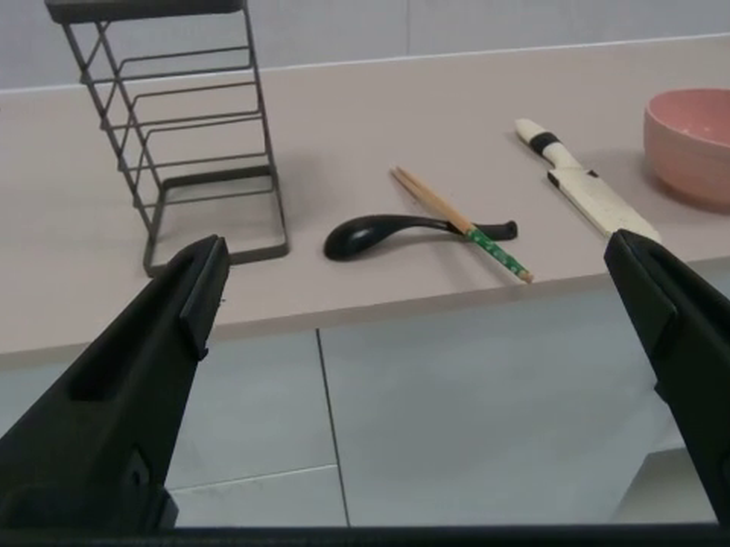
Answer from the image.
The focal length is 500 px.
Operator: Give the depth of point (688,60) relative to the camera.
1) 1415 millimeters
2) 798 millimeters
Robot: 2) 798 millimeters
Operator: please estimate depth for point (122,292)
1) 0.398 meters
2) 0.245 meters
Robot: 1) 0.398 meters
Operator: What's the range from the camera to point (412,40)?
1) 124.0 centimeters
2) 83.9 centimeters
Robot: 2) 83.9 centimeters
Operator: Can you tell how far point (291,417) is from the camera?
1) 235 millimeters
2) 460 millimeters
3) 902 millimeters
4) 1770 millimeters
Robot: 2) 460 millimeters
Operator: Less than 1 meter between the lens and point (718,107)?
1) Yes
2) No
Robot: 1) Yes
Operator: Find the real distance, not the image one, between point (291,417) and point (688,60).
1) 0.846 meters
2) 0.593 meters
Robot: 1) 0.846 meters
